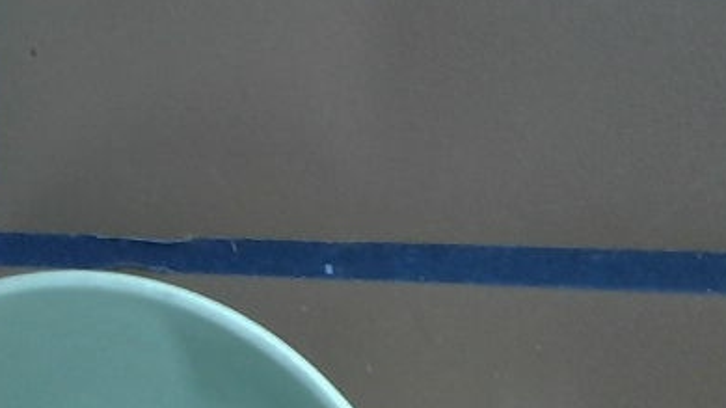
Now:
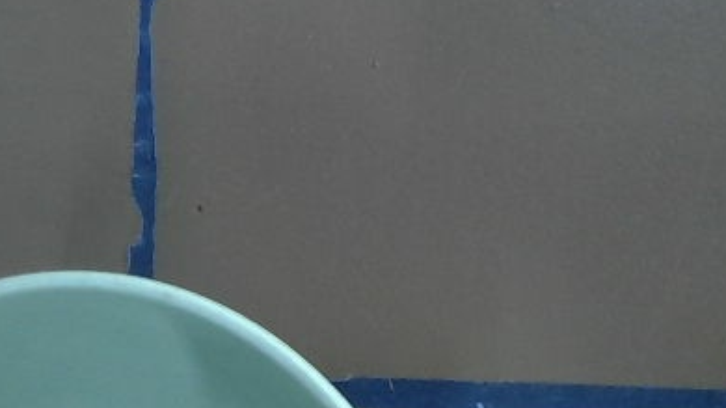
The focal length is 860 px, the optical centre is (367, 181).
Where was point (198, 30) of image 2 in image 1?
out of view
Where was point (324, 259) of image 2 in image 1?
[167, 109]
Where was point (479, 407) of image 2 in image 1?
[327, 269]
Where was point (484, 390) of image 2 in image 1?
[334, 251]
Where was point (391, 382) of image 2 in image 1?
[235, 244]
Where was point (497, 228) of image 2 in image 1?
[357, 73]
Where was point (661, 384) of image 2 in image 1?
[524, 243]
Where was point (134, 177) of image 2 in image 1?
out of view
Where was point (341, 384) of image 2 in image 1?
[180, 246]
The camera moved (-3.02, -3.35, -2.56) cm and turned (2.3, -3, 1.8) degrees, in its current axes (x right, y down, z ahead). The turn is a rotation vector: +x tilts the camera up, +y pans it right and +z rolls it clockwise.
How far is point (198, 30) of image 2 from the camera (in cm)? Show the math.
In image 1: out of view, so can't triangulate
Estimated depth: about 29.3 cm
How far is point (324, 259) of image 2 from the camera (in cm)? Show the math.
In image 1: (167, 109)
Lens distortion: small
Without the rotation = (167, 109) rotated by (-2.3, 3, -1.8) degrees = (213, 150)
Disparity in x = 213 - 324 = -111 px
Pixels from centre = 213 - 367 = -154 px
Depth = (focal length * move right - pixels from centre * move ahead) / disparity = (860 * (-3.02) - (-154) * (-2.56)) / (-111) = (-2597.2 - 394.24) / (-111) = -2991.44 / (-111) = 26.9 cm
